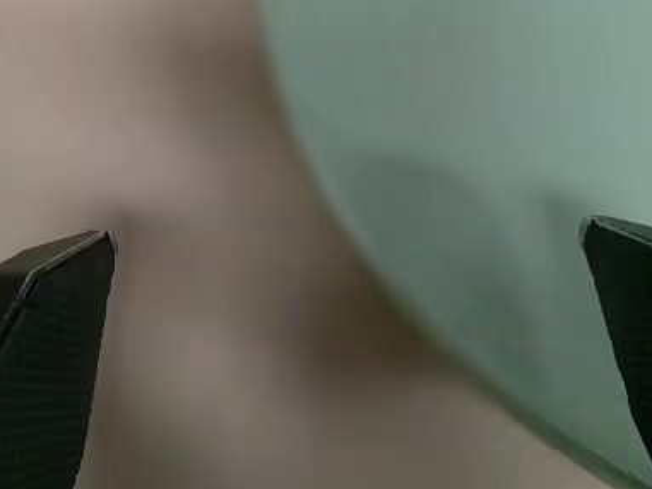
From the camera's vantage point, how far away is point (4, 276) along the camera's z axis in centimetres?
7.3

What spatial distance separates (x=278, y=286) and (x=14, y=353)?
0.053 meters

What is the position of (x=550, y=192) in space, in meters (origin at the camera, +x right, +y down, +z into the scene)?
(0.038, -0.009, 0.117)

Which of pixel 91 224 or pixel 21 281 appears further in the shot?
pixel 91 224

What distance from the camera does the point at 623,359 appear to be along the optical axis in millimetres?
92

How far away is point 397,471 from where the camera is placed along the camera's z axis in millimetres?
102

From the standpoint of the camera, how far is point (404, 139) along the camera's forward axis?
0.391ft

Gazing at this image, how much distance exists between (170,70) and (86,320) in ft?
0.188

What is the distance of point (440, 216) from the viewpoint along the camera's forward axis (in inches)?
4.55

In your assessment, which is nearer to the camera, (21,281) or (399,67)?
(21,281)

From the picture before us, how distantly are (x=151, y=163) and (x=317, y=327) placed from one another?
0.137 ft

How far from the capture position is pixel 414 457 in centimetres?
10.2

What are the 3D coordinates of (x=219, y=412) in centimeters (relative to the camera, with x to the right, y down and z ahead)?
(-1.7, 2.6, 10.7)

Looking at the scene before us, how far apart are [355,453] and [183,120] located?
0.065 meters

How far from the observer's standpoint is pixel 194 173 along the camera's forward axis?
0.393ft

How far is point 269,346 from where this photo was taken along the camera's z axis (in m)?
0.111

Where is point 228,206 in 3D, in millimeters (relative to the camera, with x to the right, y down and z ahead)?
(-17, -7, 118)

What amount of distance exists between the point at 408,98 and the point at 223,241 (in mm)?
42

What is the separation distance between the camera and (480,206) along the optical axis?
4.57 inches

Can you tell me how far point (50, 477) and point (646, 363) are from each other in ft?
0.238
